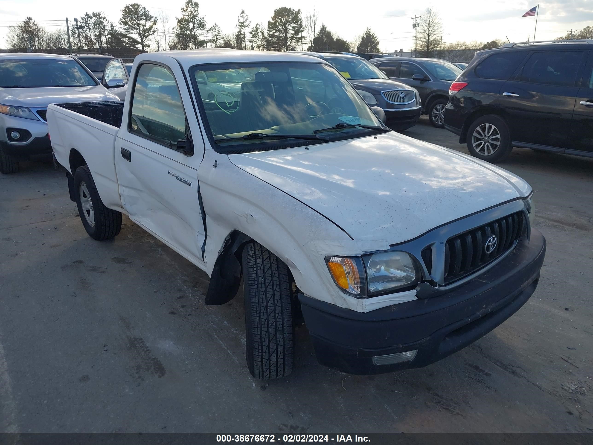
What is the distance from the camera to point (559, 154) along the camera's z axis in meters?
8.77

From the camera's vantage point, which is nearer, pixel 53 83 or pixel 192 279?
pixel 192 279

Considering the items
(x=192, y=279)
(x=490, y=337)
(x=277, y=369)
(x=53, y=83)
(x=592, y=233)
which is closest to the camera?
(x=277, y=369)

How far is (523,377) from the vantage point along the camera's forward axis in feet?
9.21

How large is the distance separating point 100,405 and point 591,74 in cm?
744

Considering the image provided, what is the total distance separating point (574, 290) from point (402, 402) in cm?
209

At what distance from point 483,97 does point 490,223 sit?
6052mm

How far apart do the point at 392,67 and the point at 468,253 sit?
38.5 feet

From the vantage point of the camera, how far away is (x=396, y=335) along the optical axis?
216 cm

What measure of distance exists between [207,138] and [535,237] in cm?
217

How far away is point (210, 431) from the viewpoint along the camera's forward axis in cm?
244

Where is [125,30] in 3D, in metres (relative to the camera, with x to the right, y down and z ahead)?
(-20.64, -23.08, 56.28)

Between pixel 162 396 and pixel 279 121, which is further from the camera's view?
pixel 279 121

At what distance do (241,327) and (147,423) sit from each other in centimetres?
102

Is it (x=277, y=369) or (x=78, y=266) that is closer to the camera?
(x=277, y=369)

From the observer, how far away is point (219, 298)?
3002 mm

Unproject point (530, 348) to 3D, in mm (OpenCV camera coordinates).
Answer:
(1545, 831, 3080)

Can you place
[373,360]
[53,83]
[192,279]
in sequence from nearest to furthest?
1. [373,360]
2. [192,279]
3. [53,83]

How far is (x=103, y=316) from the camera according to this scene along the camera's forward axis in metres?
3.54

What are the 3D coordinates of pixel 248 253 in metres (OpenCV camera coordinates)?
(-0.27, 0.17, 2.61)

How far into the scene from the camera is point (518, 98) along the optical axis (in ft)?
24.2

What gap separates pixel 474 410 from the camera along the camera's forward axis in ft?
8.38

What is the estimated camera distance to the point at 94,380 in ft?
9.27
